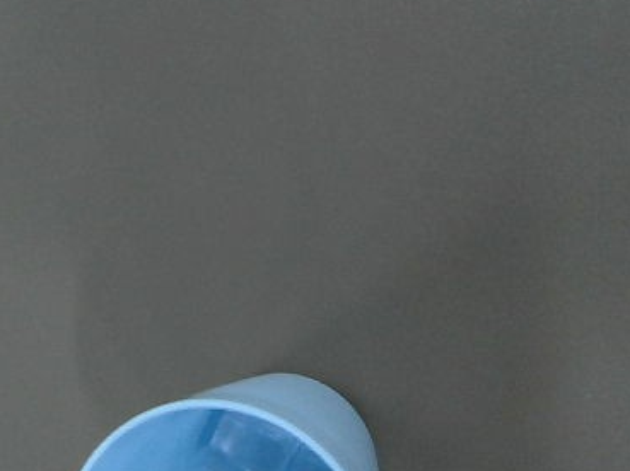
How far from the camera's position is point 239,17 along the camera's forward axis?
260 millimetres

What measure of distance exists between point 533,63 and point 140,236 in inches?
5.45

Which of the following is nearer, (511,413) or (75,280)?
(511,413)

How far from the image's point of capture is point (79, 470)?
0.899ft

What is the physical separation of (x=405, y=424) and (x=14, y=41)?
189 millimetres

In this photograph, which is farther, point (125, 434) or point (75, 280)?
point (75, 280)

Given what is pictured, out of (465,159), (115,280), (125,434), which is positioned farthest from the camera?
(115,280)

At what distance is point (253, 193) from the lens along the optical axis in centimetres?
26.1

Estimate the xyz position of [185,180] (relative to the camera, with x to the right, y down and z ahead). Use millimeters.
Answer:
(-44, -19, 265)

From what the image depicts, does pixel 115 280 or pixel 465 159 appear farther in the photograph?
pixel 115 280

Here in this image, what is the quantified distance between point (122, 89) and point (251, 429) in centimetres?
12.2

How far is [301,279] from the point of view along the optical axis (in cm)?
25.9

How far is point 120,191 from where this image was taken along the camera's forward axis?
0.269 m

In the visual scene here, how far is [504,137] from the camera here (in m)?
0.247

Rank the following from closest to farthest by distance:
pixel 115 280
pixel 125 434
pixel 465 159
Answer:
pixel 125 434, pixel 465 159, pixel 115 280

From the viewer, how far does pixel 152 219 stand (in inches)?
10.51

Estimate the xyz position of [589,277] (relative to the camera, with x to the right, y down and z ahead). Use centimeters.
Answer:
(8.1, 1.2, 24.5)

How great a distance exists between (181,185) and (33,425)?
0.101 m

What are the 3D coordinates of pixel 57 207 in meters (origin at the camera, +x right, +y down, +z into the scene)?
(-0.091, -0.010, 0.273)

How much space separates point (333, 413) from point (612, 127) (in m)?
0.117

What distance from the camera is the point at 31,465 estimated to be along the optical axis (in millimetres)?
277

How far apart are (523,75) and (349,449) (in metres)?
0.123

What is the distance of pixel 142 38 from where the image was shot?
266mm
